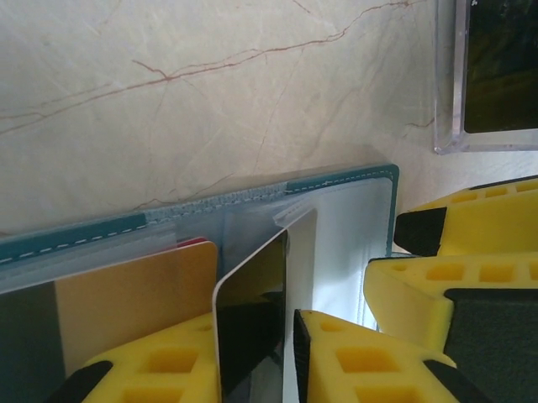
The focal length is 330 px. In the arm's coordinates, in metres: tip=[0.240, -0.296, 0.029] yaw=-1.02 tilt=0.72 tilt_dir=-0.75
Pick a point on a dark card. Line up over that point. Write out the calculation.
Dark card: at (253, 322)
Spot straight below the gripper: (267, 327)
Gap right in the image ≈ -0.011 m
Gap up in the image ≈ 0.011 m
Image right, in the arm's axes = (cos(yaw), sin(yaw)) = (cos(-1.02), sin(-1.02)) = (0.523, -0.852)
Image up, in the arm's axes = (-sin(yaw), cos(yaw)) = (0.852, 0.523)
Move = gap right * image right + gap up * image up = -0.011 * (0.523, -0.852) + 0.011 * (0.852, 0.523) = (0.004, 0.015) m
Goal = tip + move = (0.240, -0.296) + (0.004, 0.015) = (0.244, -0.281) m
Length of the move = sqrt(0.004^2 + 0.015^2) = 0.016 m
Lined up before the move (within 0.02 m)? 0.016 < 0.02, so yes
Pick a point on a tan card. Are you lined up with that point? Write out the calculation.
Tan card: at (135, 294)
Spot straight below the gripper: (267, 327)
Gap right in the image ≈ -0.032 m
Gap up in the image ≈ 0.021 m
Image right, in the arm's axes = (cos(yaw), sin(yaw)) = (cos(-1.02), sin(-1.02)) = (0.523, -0.852)
Image up, in the arm's axes = (-sin(yaw), cos(yaw)) = (0.852, 0.523)
Move = gap right * image right + gap up * image up = -0.032 * (0.523, -0.852) + 0.021 * (0.852, 0.523) = (0.001, 0.038) m
Goal = tip + move = (0.240, -0.296) + (0.001, 0.038) = (0.241, -0.258) m
Length of the move = sqrt(0.001^2 + 0.038^2) = 0.038 m
Lined up (within 0.02 m)? 0.038 >= 0.02, so no
